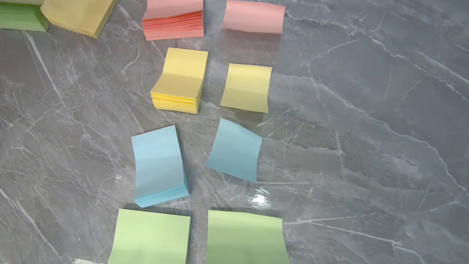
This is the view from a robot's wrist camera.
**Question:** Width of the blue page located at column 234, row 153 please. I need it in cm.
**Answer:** approximately 5.1 centimeters

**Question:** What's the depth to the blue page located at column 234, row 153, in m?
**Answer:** approximately 0.250 meters

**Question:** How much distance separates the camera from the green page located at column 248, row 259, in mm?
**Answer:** approximately 221 millimeters

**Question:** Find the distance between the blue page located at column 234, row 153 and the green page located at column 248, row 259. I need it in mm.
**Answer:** approximately 102 millimeters

